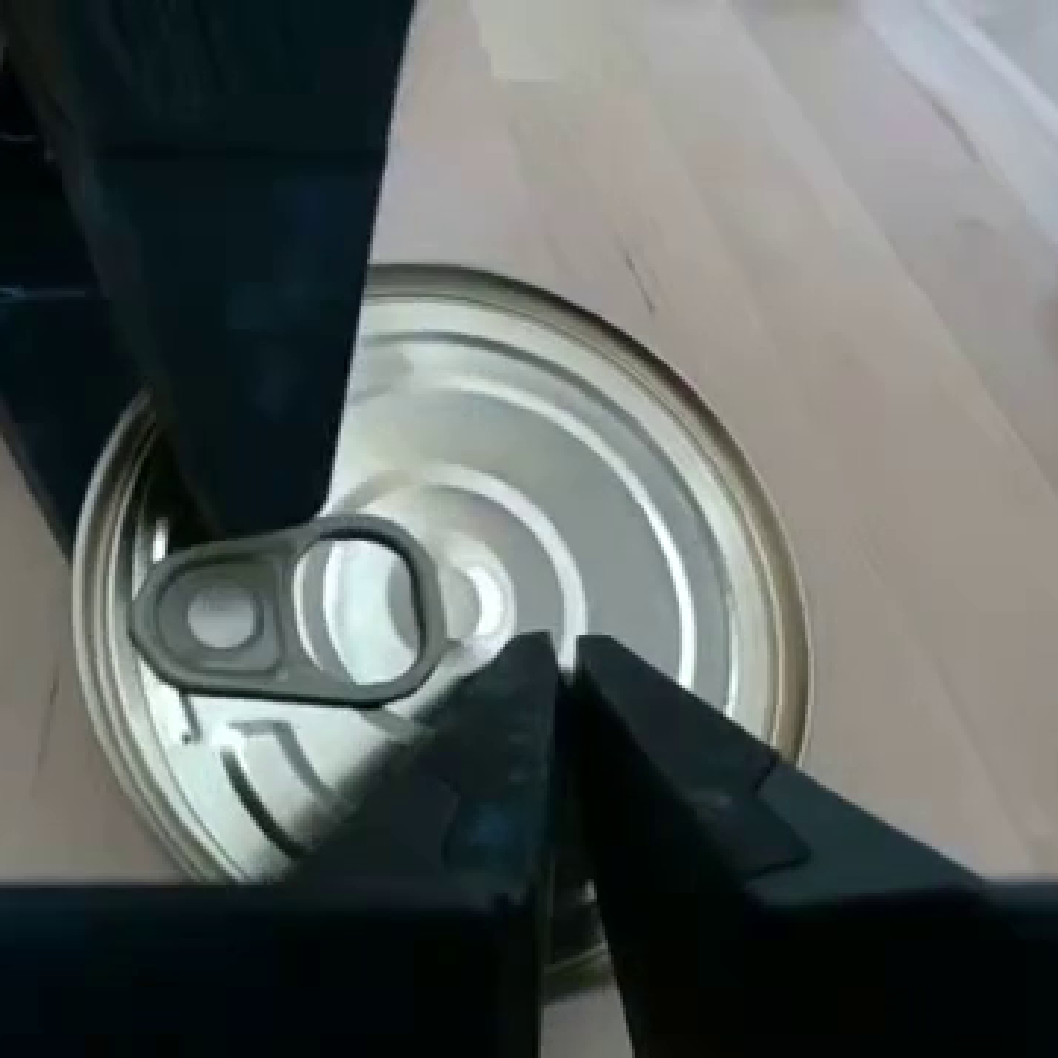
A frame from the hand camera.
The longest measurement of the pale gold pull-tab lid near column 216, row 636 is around 3 centimetres.
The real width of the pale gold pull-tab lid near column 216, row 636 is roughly 2 centimetres.
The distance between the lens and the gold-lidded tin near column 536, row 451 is 12 centimetres.
